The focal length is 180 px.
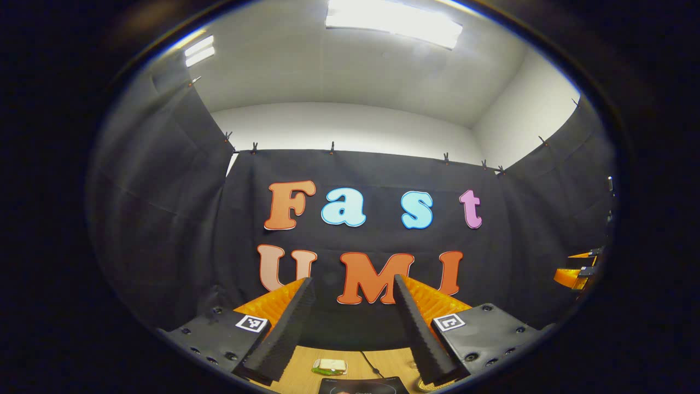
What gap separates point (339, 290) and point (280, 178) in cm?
71.6

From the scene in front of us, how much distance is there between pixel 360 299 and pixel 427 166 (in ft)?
2.855

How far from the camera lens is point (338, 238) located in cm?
76.2

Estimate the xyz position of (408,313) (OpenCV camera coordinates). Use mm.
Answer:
(38, 84, 85)

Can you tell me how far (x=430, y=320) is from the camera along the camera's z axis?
6.9cm

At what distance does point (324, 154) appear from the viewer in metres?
0.972

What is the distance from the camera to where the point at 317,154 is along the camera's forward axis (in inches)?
38.17

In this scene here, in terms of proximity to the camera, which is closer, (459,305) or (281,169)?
(459,305)

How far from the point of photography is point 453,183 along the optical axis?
874 millimetres

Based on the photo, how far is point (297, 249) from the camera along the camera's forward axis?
2.443 ft

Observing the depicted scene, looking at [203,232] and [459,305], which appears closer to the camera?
[459,305]

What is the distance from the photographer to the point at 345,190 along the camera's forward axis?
859mm

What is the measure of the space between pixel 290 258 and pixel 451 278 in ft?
2.584

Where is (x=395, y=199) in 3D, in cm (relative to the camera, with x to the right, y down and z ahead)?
(22.6, 0.5, 83.5)

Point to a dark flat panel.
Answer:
(363, 386)

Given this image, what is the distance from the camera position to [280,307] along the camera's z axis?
0.088 m

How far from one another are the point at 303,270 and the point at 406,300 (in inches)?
28.12

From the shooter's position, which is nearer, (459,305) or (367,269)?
(459,305)
